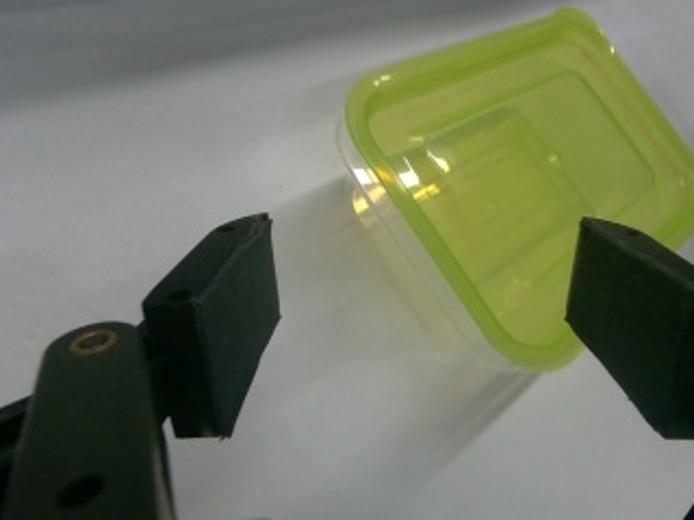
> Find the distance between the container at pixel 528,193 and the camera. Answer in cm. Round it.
22 cm.
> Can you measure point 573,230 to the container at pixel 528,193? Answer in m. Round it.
0.03 m.
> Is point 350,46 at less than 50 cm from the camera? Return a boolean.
True
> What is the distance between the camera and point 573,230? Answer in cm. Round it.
22 cm.
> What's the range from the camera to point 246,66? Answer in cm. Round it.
20 cm.
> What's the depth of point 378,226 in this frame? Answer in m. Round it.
0.19 m.
